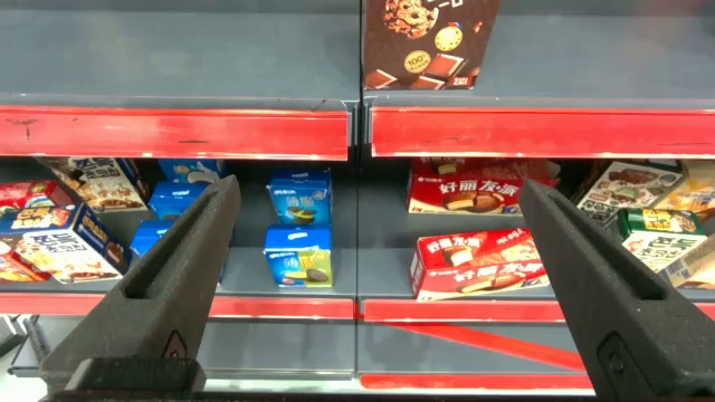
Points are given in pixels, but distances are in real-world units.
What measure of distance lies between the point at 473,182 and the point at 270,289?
0.38m

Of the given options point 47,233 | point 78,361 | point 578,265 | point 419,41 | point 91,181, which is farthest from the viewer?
point 91,181

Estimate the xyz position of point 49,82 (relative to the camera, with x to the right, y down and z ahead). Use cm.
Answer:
(-26.0, -10.1, 30.7)

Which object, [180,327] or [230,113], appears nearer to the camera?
[180,327]

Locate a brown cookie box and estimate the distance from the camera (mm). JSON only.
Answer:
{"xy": [430, 41], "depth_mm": 263}

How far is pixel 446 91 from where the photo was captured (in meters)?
0.30

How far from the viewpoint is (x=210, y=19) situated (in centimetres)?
37.4

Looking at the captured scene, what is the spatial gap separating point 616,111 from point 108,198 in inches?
29.13

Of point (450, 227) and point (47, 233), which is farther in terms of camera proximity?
point (450, 227)

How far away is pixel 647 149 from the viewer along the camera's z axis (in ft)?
0.98

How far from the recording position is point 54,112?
29.5 centimetres

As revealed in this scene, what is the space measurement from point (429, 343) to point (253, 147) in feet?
2.31

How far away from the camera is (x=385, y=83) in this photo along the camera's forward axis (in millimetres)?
292

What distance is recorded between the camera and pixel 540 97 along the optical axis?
0.948ft

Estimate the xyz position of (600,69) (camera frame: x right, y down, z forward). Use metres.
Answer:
(0.215, -0.113, 0.311)

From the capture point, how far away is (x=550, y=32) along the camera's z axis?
0.35 metres

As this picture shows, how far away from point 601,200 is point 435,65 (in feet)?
1.64

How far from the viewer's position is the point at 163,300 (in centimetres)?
7.5
